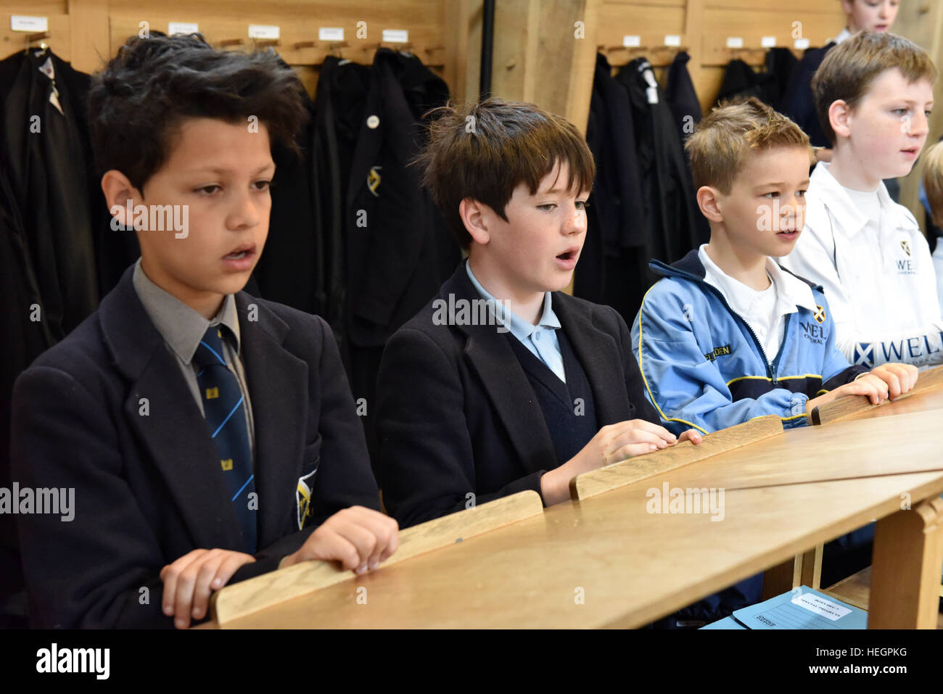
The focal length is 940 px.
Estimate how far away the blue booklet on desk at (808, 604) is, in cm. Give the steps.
Opposite edges: (734, 613), (867, 613)
Actual size ≈ 23.6 cm
Apparent size = 867 − 734 = 133 px
Depth = focal length × actual size / apparent size = 940 × 23.6 / 133 = 166.8 cm
